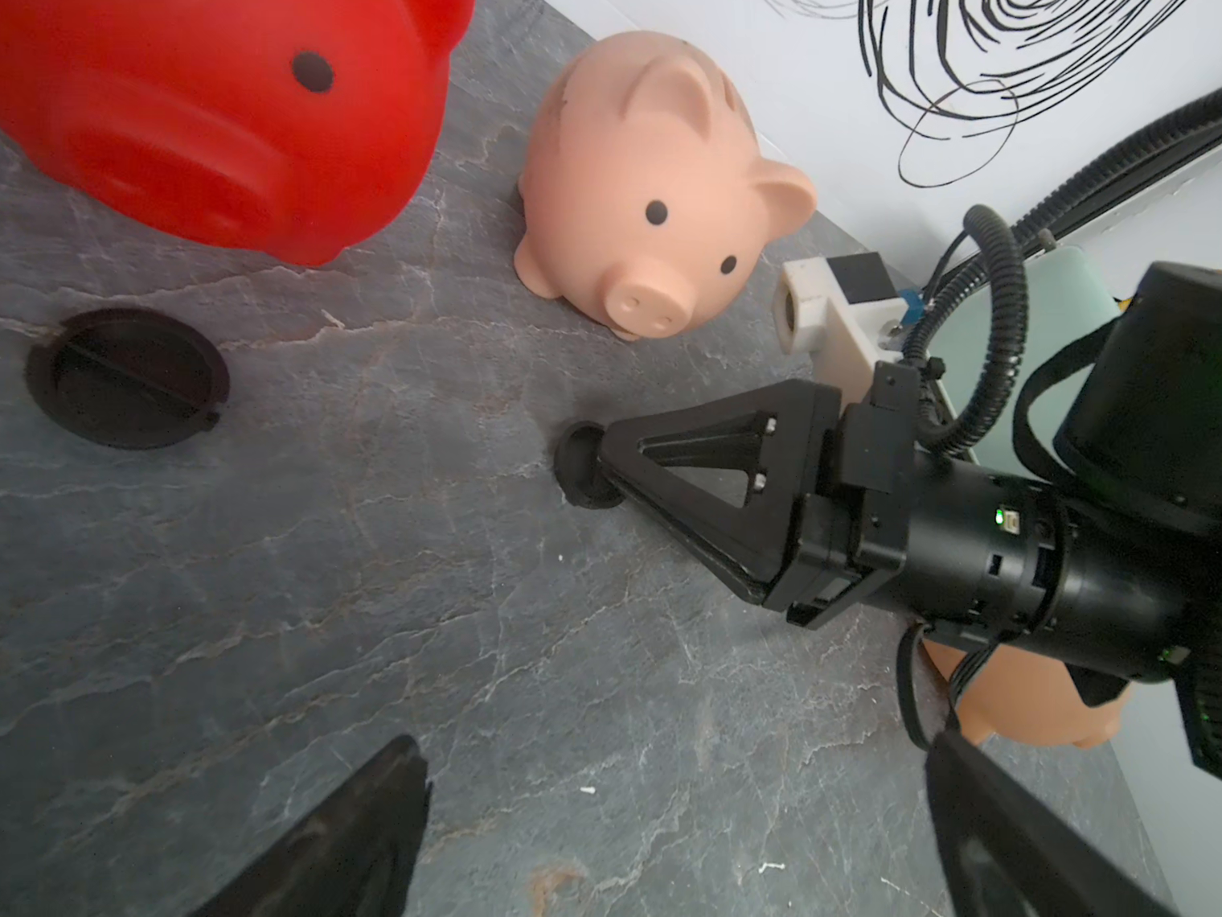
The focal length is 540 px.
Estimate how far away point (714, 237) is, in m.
0.200
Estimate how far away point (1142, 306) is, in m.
0.150
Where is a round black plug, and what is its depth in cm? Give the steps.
Pixel: (128, 379)
Opposite edges: (110, 446), (143, 309)
Apparent size = √((143 − 110)² + (446 − 309)²) = 141 px
Real size ≈ 3.5 cm
Depth = focal length × real size ÷ apparent size = 540 × 3.5 ÷ 141 = 13.4 cm
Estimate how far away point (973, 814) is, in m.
0.079
